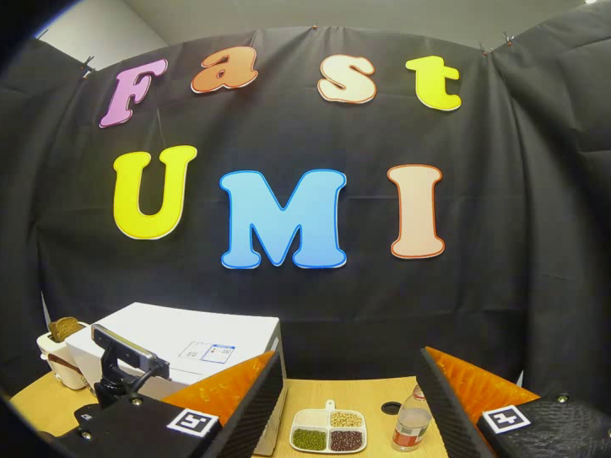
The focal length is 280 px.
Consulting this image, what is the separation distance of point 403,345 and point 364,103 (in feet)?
3.16

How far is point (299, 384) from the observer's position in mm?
693

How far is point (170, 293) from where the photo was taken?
2.597 feet

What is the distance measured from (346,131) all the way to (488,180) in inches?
22.22

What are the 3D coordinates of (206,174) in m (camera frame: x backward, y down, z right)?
(-0.815, -0.197, -0.319)

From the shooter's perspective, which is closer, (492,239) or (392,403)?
(392,403)

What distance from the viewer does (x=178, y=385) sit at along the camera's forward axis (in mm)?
324

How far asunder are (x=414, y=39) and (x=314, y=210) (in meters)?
1.03

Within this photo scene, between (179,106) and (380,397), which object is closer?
(380,397)

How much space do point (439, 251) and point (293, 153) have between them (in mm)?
600

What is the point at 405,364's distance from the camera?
0.80 metres

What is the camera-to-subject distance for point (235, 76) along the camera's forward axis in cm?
82.7

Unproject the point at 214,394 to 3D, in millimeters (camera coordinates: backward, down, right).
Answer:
(-92, 78, -42)

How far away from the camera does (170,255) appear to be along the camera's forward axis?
0.80m

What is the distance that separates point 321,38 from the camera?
860mm

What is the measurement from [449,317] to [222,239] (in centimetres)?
82.2

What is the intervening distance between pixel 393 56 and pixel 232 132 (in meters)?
0.74

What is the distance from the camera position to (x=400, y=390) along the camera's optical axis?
2.022 ft

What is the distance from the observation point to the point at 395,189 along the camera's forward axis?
83.8 cm

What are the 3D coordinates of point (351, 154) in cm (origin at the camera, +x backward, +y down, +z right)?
(-83.7, -27.1, 14.1)

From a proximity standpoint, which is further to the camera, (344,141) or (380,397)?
(344,141)
